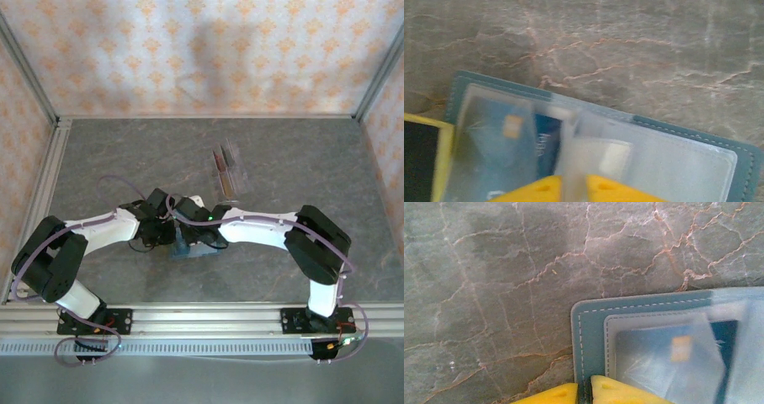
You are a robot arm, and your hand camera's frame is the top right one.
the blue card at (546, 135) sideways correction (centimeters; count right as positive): -1.5
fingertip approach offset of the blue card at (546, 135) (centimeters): 3.4
